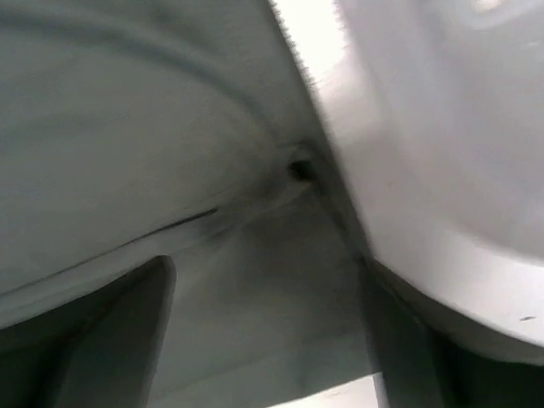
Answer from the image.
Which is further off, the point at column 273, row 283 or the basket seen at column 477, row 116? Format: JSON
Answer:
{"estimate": "point at column 273, row 283"}
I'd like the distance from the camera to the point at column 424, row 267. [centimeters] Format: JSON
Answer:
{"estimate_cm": 19.7}
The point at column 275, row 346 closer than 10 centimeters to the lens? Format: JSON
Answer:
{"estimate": false}
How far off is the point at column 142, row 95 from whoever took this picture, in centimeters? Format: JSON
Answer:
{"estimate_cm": 18.9}
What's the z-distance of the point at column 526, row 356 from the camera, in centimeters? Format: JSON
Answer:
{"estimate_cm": 6.3}
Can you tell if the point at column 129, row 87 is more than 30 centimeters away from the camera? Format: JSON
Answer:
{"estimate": false}
